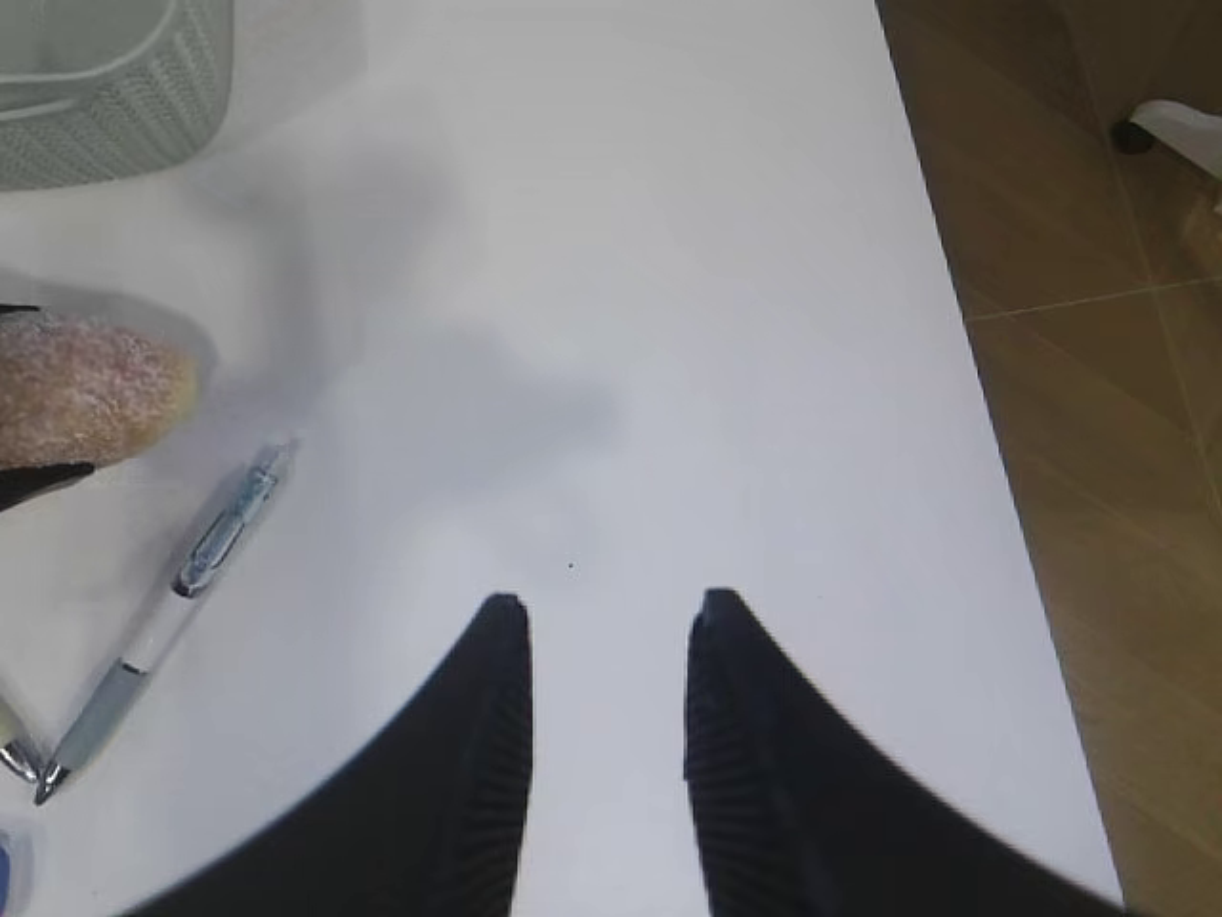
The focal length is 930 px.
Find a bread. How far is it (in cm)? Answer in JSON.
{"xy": [90, 390], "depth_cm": 32.1}
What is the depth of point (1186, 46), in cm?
131.0
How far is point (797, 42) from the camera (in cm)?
44.0
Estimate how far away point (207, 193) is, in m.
0.39
